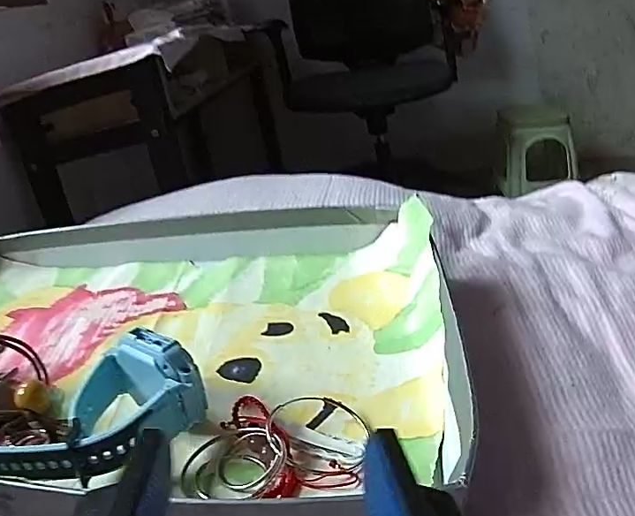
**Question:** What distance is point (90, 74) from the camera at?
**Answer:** Estimated at 36.2 inches.

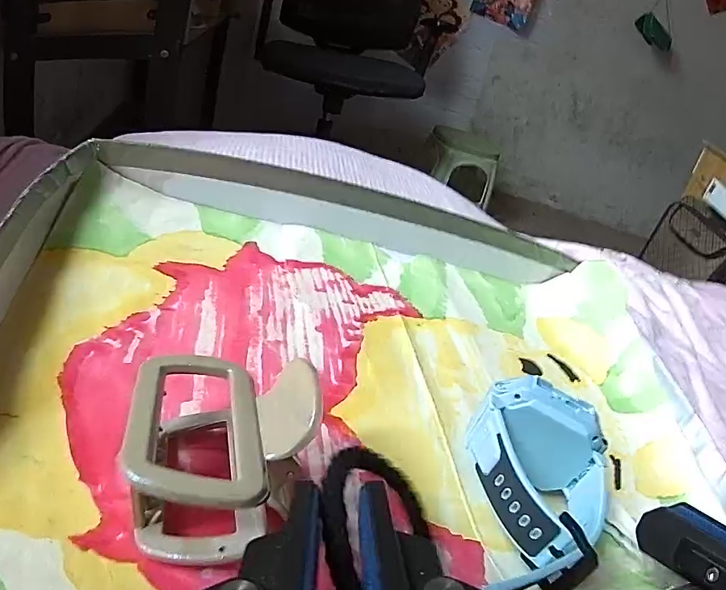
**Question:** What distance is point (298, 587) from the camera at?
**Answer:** Estimated at 2.9 inches.

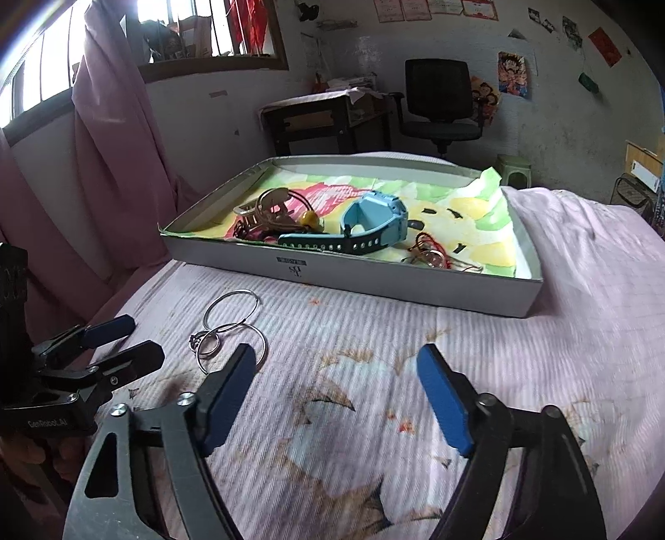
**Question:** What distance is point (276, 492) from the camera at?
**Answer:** Estimated at 3.2 inches.

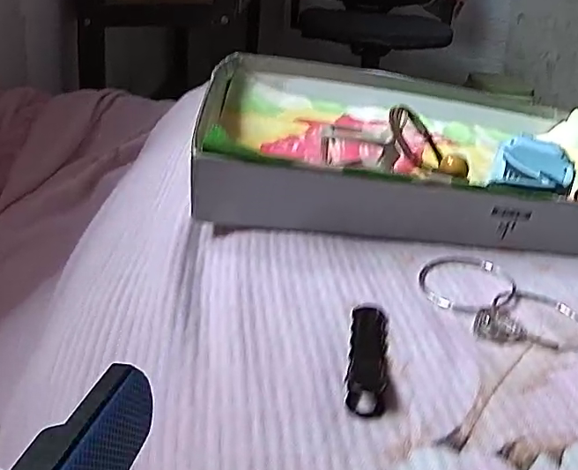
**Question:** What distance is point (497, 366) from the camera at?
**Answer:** Estimated at 7.3 inches.

